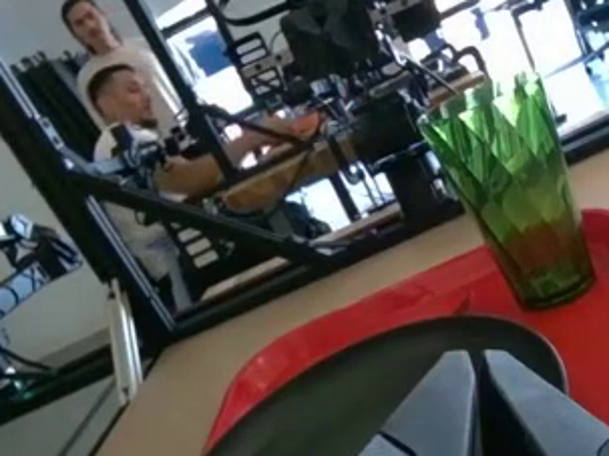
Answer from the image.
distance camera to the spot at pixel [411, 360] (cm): 42.0
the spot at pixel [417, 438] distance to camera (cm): 7.2
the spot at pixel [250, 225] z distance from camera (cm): 83.6
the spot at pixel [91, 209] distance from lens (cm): 85.5
